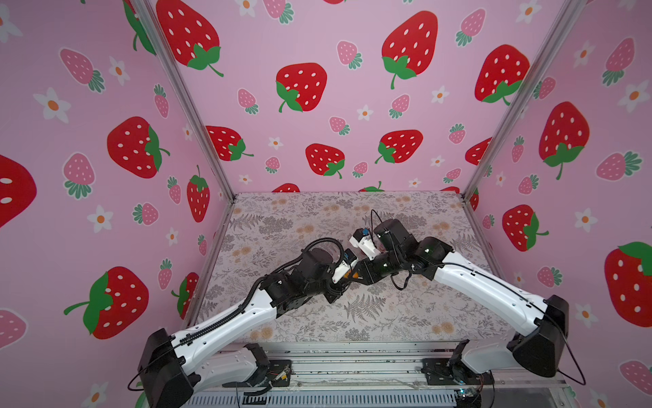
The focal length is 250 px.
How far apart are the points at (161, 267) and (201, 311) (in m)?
0.216
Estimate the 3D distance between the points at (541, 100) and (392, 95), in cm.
48.9
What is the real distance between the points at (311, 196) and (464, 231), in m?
0.727
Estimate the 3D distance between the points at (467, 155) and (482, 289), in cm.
82.5
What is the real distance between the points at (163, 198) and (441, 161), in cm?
111.1
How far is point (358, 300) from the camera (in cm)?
90.2
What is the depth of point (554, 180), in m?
0.767
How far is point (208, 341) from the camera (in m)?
0.434
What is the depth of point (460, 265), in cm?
49.0
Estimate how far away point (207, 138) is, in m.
1.005
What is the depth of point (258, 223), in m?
1.132
